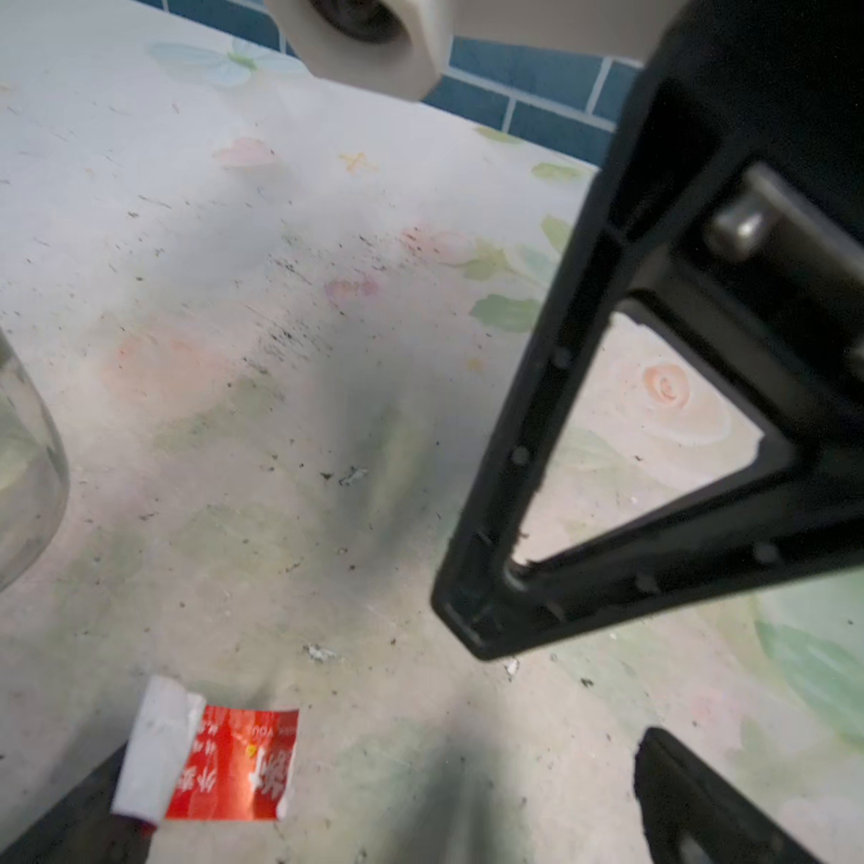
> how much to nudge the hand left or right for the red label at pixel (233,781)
It's 3.5 centimetres left.
